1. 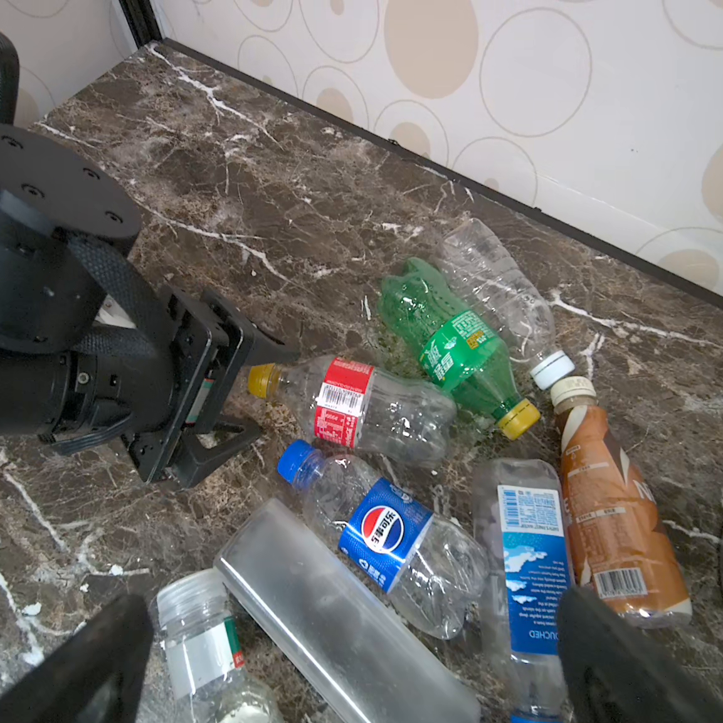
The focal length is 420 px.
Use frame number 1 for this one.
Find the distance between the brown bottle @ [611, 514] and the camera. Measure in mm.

273 millimetres

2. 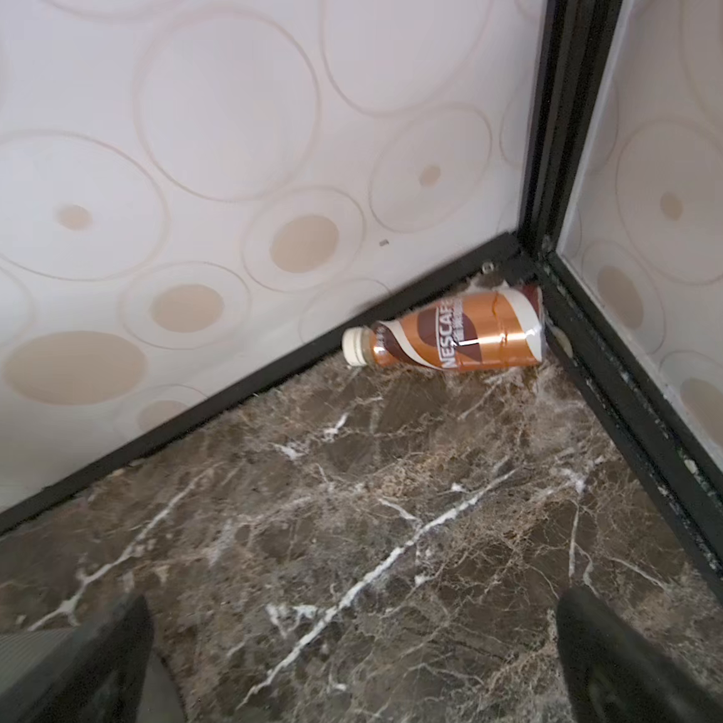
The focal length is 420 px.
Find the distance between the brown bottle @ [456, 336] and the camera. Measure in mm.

322 millimetres

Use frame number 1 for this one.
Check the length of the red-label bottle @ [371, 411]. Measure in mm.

148 millimetres

